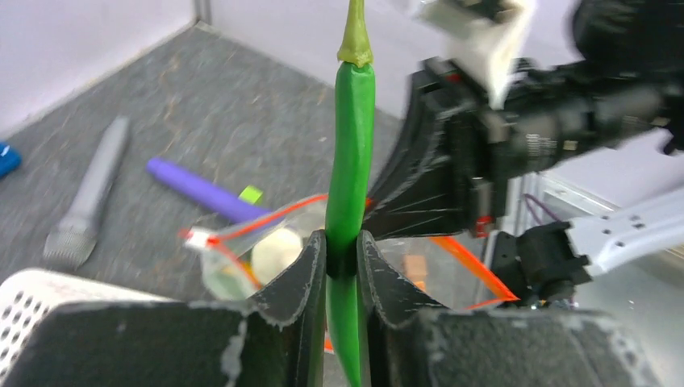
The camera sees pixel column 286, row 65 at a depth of 0.728 m.
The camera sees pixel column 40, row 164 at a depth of 0.477 m.
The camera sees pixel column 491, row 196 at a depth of 0.207 m.
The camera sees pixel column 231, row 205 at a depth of 0.473 m.
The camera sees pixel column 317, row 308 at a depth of 0.082 m.
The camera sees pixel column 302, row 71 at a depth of 0.770 m.
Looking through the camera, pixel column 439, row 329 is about 0.033 m away.
